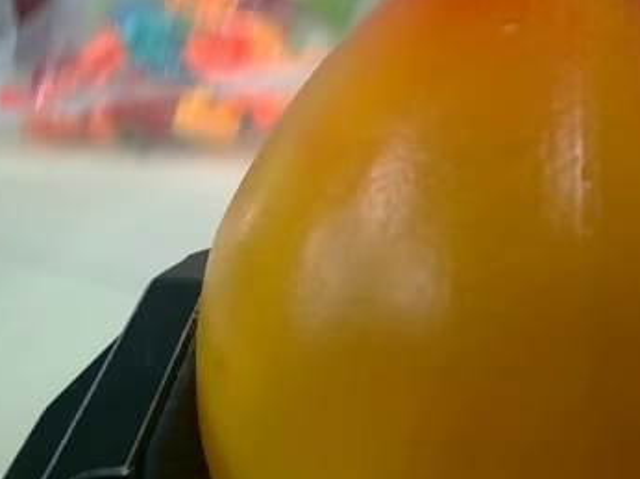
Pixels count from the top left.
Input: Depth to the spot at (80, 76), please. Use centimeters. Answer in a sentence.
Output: The camera is separated from the spot at (80, 76) by 41.2 centimeters.
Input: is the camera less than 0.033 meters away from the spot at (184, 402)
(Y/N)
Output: N.
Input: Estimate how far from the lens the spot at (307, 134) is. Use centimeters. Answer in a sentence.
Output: The estimated depth of the spot at (307, 134) from the camera is 6.3 centimeters.
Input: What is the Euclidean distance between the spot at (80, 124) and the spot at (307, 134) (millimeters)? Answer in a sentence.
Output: The vector from the spot at (80, 124) to the spot at (307, 134) has a length of 353 millimeters.
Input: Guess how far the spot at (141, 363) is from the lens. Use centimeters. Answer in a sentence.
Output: The spot at (141, 363) lies at roughly 6.9 centimeters from the camera.
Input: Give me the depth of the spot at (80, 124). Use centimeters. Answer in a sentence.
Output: The estimated depth of the spot at (80, 124) from the camera is 39.0 centimeters.
